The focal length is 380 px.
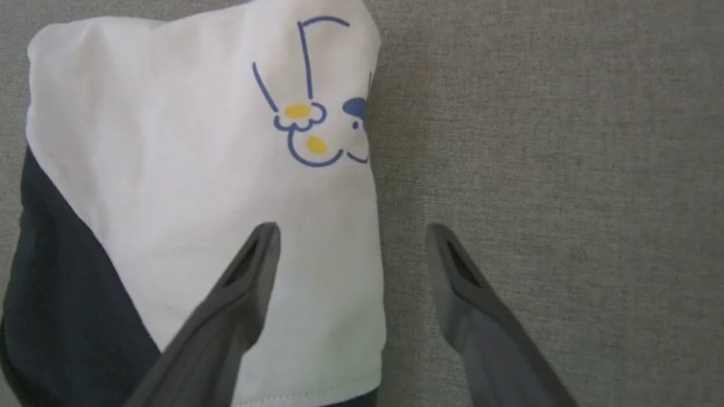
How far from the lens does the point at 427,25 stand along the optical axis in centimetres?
17.8

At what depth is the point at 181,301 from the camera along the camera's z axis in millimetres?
139

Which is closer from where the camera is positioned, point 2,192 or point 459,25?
point 459,25

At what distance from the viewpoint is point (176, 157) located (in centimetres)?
14.3

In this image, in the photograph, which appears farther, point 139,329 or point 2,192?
point 2,192

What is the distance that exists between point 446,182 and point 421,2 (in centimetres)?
9.2

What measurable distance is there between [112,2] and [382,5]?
0.176 m

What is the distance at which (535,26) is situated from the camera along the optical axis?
17.0 cm

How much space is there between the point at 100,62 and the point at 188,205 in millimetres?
82

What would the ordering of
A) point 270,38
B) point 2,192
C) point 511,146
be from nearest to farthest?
point 270,38 → point 511,146 → point 2,192

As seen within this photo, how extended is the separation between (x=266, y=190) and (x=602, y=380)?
142 mm

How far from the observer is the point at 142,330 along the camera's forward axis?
154 mm

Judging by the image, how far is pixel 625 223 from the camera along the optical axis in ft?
0.495

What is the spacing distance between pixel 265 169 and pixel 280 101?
0.025 meters

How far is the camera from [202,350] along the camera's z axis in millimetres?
68

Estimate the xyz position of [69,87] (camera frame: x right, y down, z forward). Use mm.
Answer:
(-127, -50, 157)

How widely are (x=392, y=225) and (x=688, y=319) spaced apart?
0.116 metres

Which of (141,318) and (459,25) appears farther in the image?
(459,25)

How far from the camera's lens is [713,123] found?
0.151 m

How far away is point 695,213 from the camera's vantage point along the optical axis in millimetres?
147

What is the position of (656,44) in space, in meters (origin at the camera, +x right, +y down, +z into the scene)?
(0.127, -0.069, 0.160)

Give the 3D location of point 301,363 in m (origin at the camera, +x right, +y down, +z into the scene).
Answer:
(-0.019, 0.051, 0.122)

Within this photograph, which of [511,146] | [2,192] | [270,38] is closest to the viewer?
[270,38]
